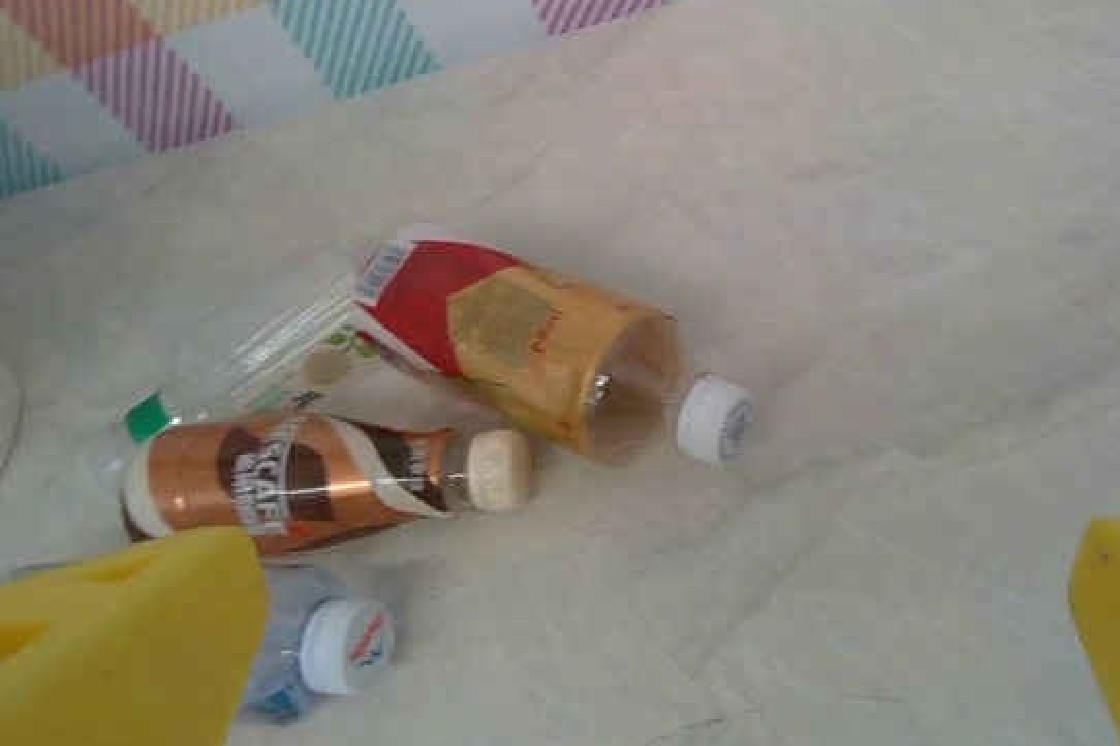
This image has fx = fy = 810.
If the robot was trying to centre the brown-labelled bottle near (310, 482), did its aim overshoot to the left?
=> No.
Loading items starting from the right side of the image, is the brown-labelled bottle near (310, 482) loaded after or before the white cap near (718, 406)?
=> After.
